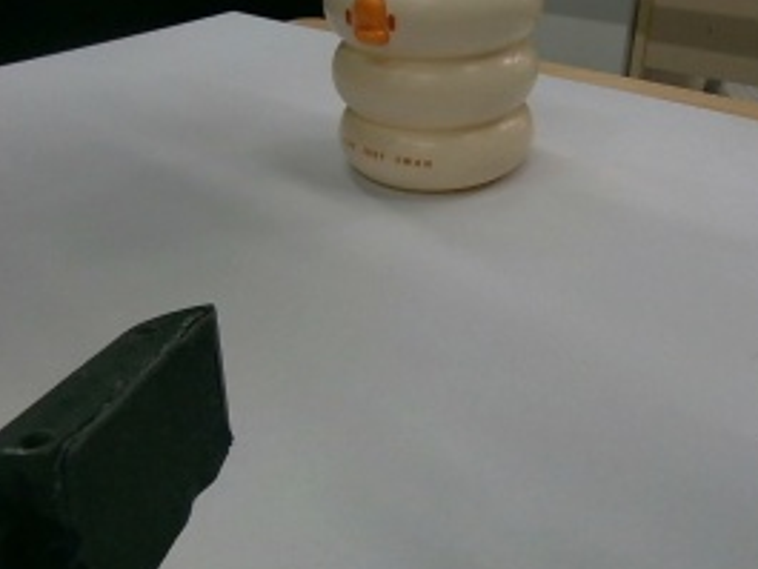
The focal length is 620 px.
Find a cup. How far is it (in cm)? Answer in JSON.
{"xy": [436, 70], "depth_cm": 27.8}
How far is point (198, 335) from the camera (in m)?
0.083
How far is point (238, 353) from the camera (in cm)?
22.1
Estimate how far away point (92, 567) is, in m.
0.062
